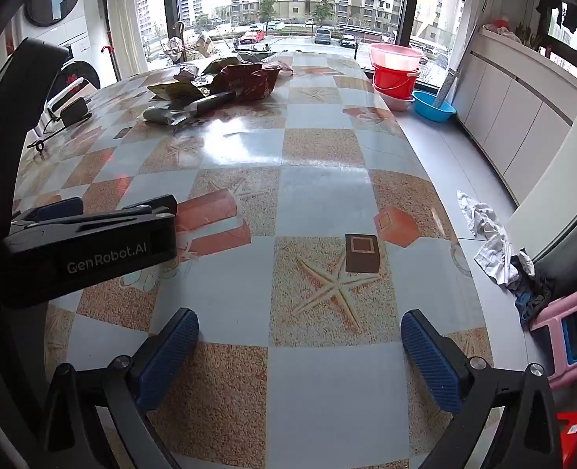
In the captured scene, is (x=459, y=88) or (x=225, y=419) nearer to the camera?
(x=225, y=419)

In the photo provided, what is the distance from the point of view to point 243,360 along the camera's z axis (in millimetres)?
102

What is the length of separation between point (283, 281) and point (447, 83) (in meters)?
1.933

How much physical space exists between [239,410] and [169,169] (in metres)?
0.185

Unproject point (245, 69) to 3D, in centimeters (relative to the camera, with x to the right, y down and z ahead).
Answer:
(-5.7, -21.1, 25.6)

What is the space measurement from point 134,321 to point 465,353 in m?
0.184

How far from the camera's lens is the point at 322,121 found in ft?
0.738

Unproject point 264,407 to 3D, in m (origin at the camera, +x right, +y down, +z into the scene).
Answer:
(-0.011, 0.077, 0.088)

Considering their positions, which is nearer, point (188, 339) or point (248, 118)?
point (188, 339)

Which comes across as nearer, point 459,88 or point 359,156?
point 359,156

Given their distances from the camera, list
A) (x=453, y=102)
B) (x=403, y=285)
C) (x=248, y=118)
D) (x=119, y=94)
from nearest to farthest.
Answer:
(x=403, y=285) < (x=248, y=118) < (x=119, y=94) < (x=453, y=102)

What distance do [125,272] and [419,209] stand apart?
179 mm

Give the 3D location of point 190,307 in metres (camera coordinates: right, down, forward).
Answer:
(-0.053, 0.038, 0.118)

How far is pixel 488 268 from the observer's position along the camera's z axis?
28.23 inches

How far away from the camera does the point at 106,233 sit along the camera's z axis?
0.077 metres

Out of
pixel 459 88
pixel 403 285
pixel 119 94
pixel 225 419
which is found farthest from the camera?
pixel 459 88

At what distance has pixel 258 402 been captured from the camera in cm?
9.0

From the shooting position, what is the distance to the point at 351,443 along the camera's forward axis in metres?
0.075

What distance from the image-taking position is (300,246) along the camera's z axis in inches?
5.44

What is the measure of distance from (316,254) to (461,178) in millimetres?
1292

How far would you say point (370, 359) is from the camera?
9.9cm

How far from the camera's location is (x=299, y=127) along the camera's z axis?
0.217 metres

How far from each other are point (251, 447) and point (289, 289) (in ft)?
0.270
